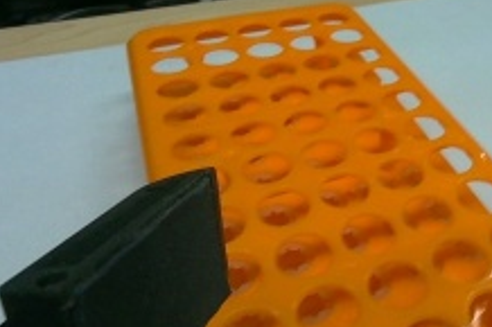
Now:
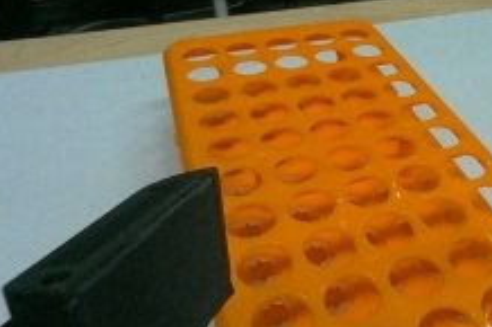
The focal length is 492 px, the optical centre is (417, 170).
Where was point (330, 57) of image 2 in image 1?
[307, 43]
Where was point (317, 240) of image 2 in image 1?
[290, 245]
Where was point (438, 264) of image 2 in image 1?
[422, 270]
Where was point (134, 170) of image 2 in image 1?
[100, 169]
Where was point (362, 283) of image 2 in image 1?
[339, 291]
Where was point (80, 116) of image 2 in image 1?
[42, 112]
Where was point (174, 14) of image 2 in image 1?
[158, 0]
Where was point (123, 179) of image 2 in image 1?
[88, 179]
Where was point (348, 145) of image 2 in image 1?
[325, 139]
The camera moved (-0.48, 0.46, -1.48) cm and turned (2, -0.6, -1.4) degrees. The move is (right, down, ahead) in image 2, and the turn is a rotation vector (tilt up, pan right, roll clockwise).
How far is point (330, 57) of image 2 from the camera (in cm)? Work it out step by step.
Match in image 1: (307, 43)
Lens distortion: small
With the camera's turn undone = (307, 43) rotated by (-2, 0.6, 1.4) degrees = (316, 59)
Parallax in x = 316 − 330 = -14 px
Pixels from centre = 316 − 417 = -101 px
Depth = (focal length × move right − pixels from centre × move ahead) ÷ parallax = (492 × (-0.48) − (-101) × (-1.48)) ÷ (-14) = (-236.16 − 149.48) ÷ (-14) = -385.64 ÷ (-14) = 27.5 cm
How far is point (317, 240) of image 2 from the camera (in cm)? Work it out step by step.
Match in image 1: (290, 245)
Lens distortion: small
With the camera's turn undone = (290, 245) rotated by (-2, 0.6, 1.4) degrees = (293, 259)
Parallax in x = 293 − 317 = -24 px
Pixels from centre = 293 − 417 = -124 px
Depth = (focal length × move right − pixels from centre × move ahead) ÷ parallax = (492 × (-0.48) − (-124) × (-1.48)) ÷ (-24) = (-236.16 − 183.52) ÷ (-24) = -419.68 ÷ (-24) = 17.5 cm
